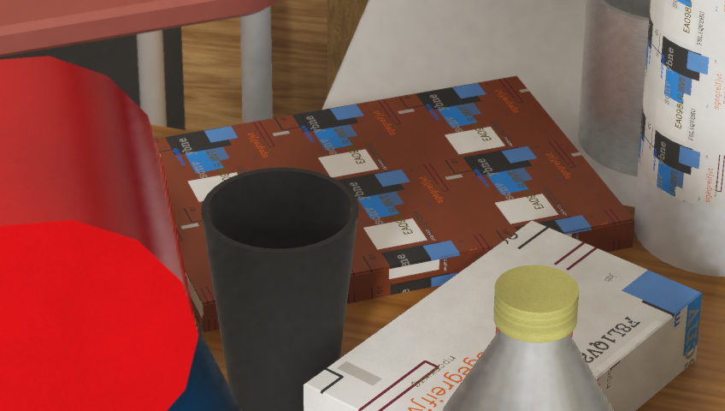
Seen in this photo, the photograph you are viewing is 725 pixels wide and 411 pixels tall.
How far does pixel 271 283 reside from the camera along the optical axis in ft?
3.55

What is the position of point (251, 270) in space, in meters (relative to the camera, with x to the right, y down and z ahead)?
(-0.049, 0.028, 1.080)

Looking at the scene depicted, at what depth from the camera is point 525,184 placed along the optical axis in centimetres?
128.0

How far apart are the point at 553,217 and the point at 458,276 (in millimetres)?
105

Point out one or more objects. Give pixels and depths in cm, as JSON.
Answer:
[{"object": "book", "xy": [408, 182], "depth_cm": 128.1}]

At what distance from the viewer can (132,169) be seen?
1.885 ft

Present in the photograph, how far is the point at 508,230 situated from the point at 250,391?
0.18 m

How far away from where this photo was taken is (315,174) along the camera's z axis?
1.13m

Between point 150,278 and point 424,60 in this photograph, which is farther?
point 424,60

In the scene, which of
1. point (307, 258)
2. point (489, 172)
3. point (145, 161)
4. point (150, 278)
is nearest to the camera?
point (150, 278)

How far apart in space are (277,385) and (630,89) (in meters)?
0.29

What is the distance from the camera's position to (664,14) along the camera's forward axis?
1187mm

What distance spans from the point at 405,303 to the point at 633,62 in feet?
0.61

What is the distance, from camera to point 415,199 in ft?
4.16

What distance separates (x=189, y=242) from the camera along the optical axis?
48.52 inches

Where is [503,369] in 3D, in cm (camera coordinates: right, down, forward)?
(5.0, 5.9, 88.1)

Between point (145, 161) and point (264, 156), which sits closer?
point (145, 161)

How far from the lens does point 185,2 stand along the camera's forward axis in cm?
218.4
